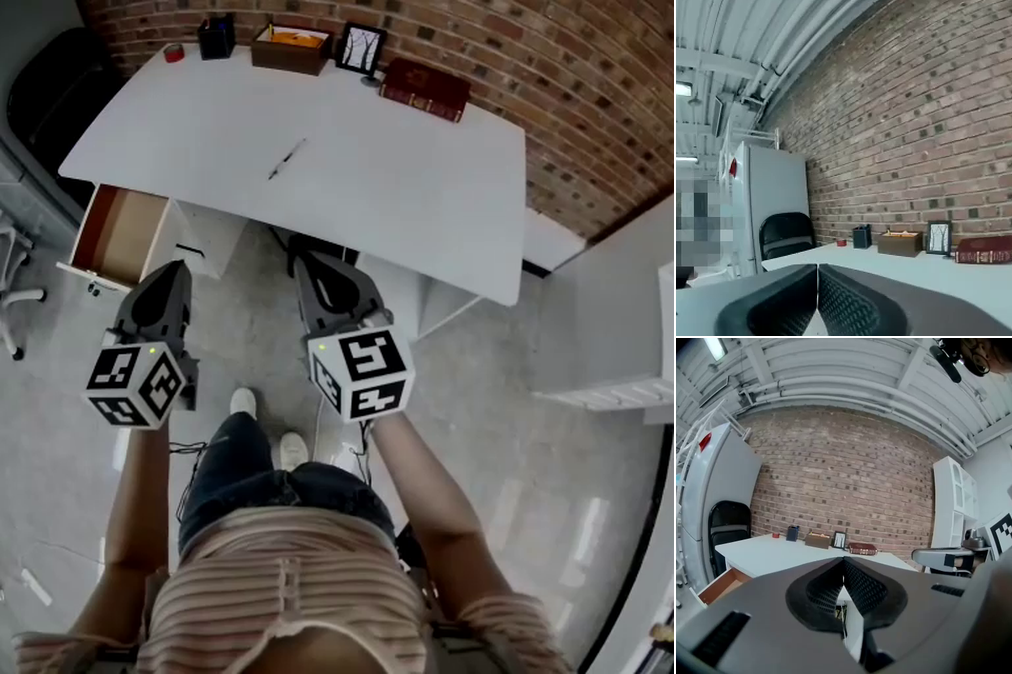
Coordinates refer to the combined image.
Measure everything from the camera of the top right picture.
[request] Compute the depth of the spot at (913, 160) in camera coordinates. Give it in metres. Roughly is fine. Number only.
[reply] 0.8
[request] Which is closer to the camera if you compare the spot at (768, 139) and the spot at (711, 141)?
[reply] spot at (768, 139)
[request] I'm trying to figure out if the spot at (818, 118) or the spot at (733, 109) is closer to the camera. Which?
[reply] spot at (818, 118)
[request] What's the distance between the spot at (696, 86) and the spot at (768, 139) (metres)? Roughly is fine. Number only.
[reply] 1.3
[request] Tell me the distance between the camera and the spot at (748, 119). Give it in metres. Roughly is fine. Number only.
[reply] 2.5
